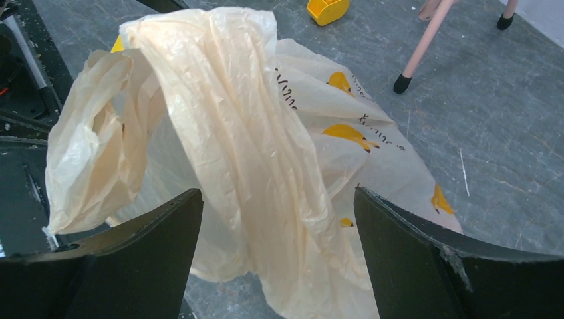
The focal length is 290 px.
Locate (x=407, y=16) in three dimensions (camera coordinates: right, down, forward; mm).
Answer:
(222, -254, 500)

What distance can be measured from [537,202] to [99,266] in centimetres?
49.6

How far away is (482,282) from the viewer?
0.181ft

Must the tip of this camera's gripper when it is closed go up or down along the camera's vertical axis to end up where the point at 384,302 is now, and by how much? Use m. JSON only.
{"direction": "down", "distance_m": 0.037}

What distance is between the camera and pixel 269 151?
0.419 feet

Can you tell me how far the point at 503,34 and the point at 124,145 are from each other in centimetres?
61.7

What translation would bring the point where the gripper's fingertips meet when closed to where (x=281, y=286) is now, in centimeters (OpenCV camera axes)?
(0.2, 5.2, 0.7)

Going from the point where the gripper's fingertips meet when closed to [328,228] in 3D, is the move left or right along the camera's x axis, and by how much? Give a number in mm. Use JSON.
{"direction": "right", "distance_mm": 25}

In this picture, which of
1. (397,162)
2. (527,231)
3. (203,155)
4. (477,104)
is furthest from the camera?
(477,104)

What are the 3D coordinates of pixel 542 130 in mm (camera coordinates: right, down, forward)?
(386, -45, 420)

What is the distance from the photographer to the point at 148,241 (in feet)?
0.29

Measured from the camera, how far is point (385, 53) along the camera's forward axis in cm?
46.6

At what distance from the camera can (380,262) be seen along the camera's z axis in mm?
112

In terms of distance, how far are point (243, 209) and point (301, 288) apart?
2.41 inches

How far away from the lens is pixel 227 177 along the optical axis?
118 millimetres

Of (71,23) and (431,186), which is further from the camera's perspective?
(71,23)

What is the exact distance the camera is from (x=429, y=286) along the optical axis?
7.5cm

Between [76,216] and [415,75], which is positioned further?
[415,75]

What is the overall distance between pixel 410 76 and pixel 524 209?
0.766 feet

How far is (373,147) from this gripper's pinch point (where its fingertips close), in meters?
0.16

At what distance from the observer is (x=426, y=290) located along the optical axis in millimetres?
77

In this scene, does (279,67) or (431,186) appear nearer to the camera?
(279,67)

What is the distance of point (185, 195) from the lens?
0.13 metres

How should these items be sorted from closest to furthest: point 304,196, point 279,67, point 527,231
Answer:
point 304,196 < point 279,67 < point 527,231

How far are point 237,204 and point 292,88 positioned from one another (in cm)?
16.1

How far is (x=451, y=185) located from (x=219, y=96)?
1.234ft

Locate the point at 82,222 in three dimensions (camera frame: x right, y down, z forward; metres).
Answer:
(-0.083, 0.026, 0.120)
